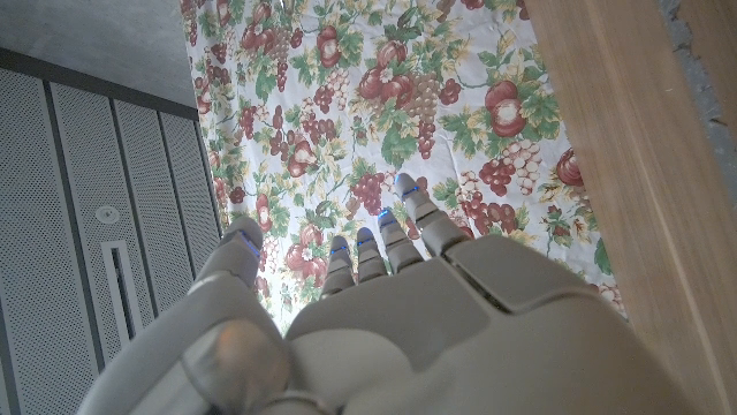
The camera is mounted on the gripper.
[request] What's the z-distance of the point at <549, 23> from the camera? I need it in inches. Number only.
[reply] 15.5
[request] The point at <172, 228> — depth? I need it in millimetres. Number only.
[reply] 1258
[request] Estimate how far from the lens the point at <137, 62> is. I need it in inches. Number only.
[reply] 46.1
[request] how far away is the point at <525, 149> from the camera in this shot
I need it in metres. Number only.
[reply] 0.464
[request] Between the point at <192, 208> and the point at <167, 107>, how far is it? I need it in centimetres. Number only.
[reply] 54.6
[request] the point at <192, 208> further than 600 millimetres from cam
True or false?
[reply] true
